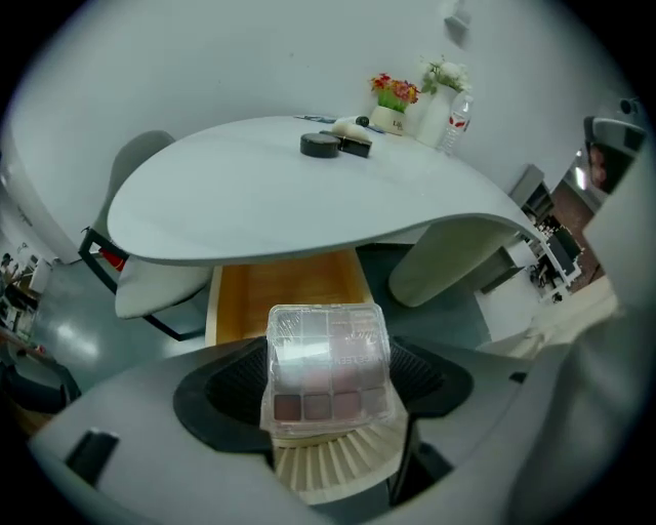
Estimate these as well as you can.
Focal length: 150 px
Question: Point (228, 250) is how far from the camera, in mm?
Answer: ~75 millimeters.

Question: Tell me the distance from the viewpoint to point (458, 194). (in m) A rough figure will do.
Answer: ~0.18 meters.

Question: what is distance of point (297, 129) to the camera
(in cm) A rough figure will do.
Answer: ~26 centimeters.

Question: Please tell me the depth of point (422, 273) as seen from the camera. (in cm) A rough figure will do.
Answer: ~65 centimeters.

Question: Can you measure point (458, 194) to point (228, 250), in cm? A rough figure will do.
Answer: ~30 centimeters.

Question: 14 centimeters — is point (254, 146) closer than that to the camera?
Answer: No.

